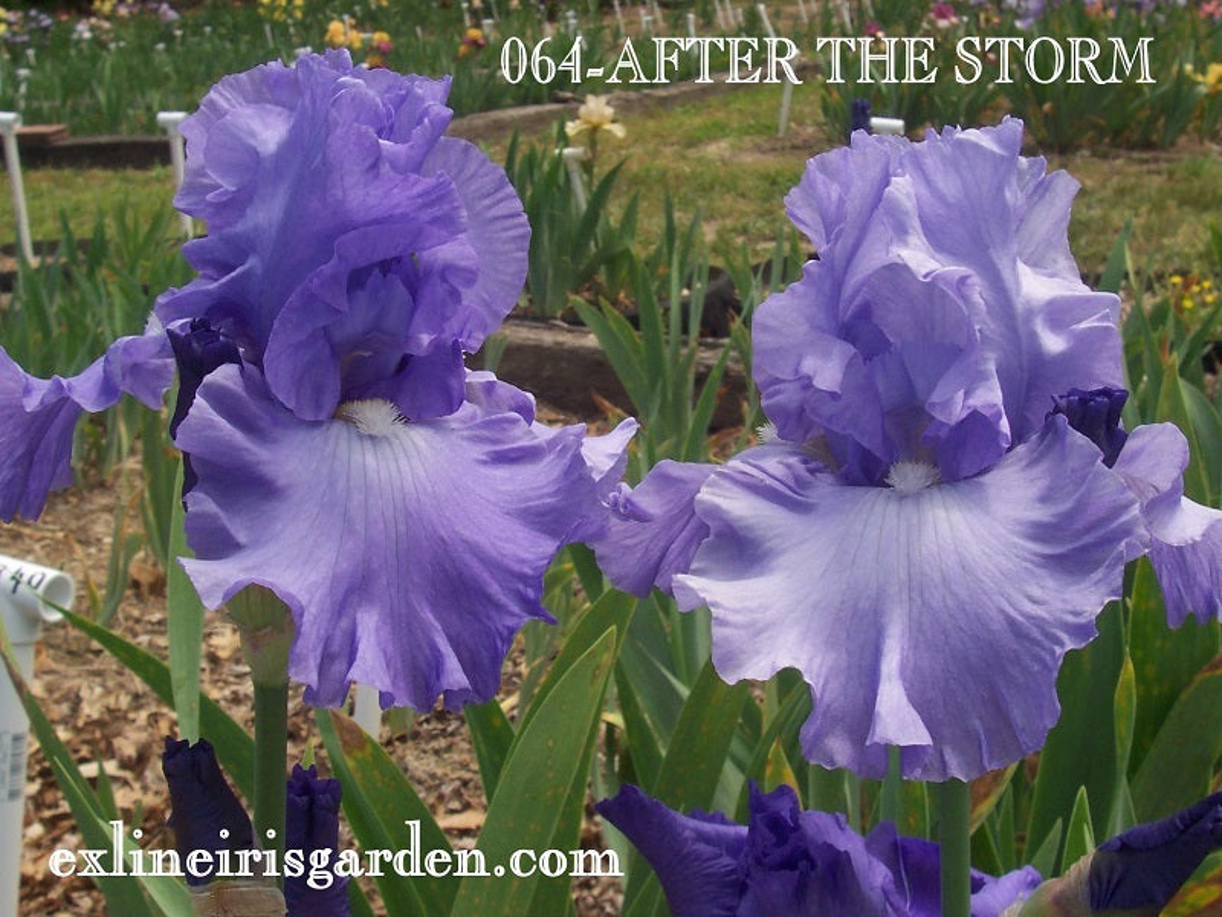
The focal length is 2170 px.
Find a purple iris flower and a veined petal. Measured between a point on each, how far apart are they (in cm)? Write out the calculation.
Purple iris flower: at (364, 385), depth: about 52.3 cm
Veined petal: at (914, 596), depth: about 44.3 cm
Offset across the image: about 13.0 cm
Depth offset = 52.3 - 44.3 = 8.0 cm
Straight-line distance = sqrt(offset across the image^2 + depth offset^2) = sqrt(13.0^2 + 8.0^2) = 15.3 cm
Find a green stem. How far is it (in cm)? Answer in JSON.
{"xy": [271, 764], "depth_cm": 51.0}
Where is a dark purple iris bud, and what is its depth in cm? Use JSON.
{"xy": [194, 372], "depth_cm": 49.5}
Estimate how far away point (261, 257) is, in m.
0.509
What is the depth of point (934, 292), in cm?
48.9
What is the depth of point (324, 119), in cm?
50.0
